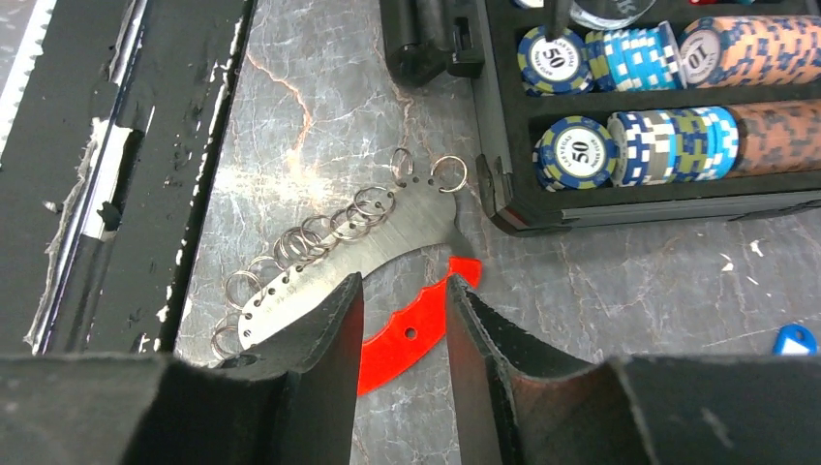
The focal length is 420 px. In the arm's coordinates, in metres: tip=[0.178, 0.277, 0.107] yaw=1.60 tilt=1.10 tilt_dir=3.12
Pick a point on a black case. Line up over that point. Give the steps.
Black case: at (529, 210)
Spot straight below the gripper: (389, 297)
Gap right in the picture ~ 0.064 m
Gap up in the picture ~ 0.039 m
Picture right, in the arm's axes = (cos(yaw), sin(yaw)) = (cos(1.60), sin(1.60)) = (-0.029, 1.000)
Picture up, in the arm's axes = (-sin(yaw), cos(yaw)) = (-1.000, -0.029)
Move = gap right * picture right + gap up * picture up = 0.064 * (-0.029, 1.000) + 0.039 * (-1.000, -0.029) = (-0.041, 0.063) m
Goal = tip + move = (0.178, 0.277) + (-0.041, 0.063) = (0.137, 0.340) m
Distance to move = sqrt((-0.041)**2 + 0.063**2) = 0.075 m
Lined up before the move (within 0.02 m)? 0.075 >= 0.02, so no
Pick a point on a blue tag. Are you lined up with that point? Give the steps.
Blue tag: at (794, 341)
Spot straight below the gripper: (389, 297)
Gap right in the picture ~ 0.249 m
Gap up in the picture ~ -0.026 m
Picture right, in the arm's axes = (cos(yaw), sin(yaw)) = (cos(1.60), sin(1.60)) = (-0.029, 1.000)
Picture up, in the arm's axes = (-sin(yaw), cos(yaw)) = (-1.000, -0.029)
Move = gap right * picture right + gap up * picture up = 0.249 * (-0.029, 1.000) + (-0.026) * (-1.000, -0.029) = (0.019, 0.250) m
Goal = tip + move = (0.178, 0.277) + (0.019, 0.250) = (0.197, 0.527) m
Distance to move = sqrt(0.019**2 + 0.250**2) = 0.251 m
Lined up (within 0.02 m)? 0.251 >= 0.02, so no
